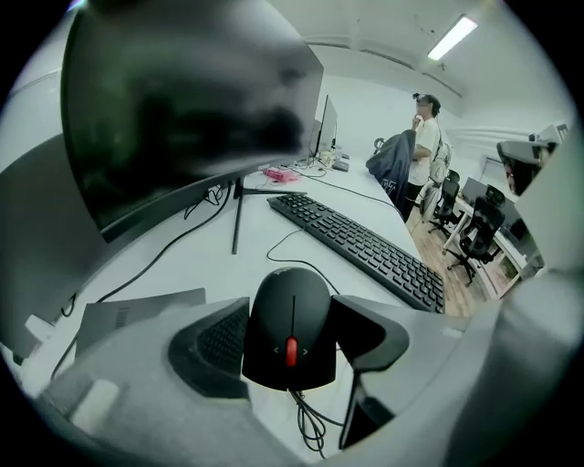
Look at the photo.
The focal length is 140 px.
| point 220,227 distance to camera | 0.272 m |
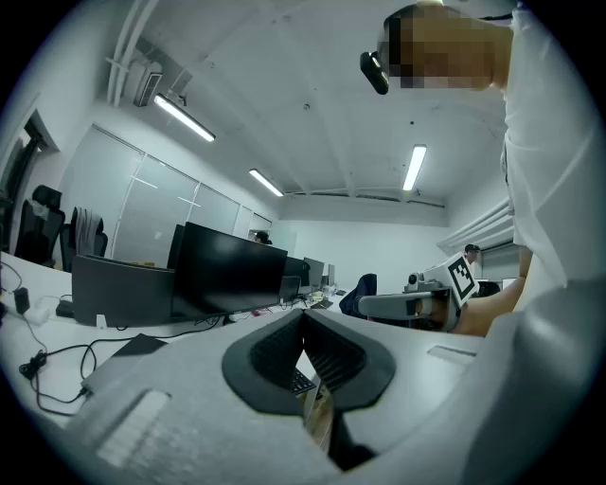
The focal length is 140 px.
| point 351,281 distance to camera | 3.739 m |
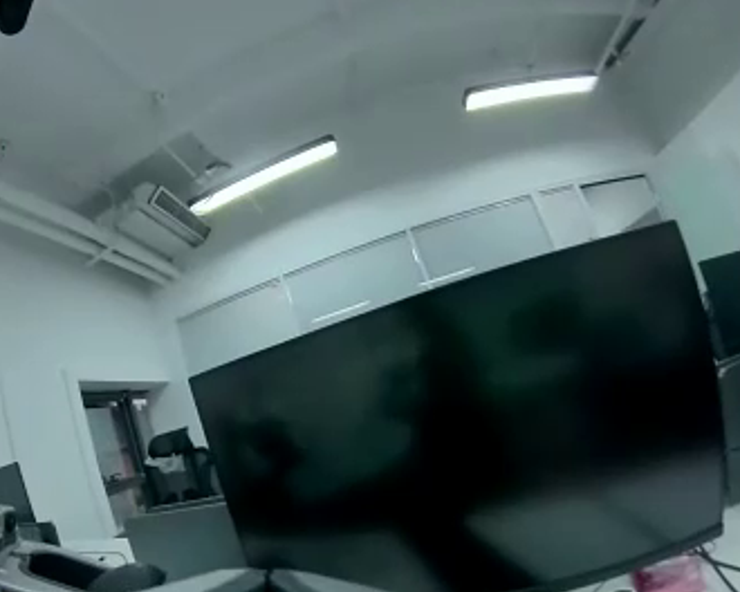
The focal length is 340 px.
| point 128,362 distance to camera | 2.457 m |
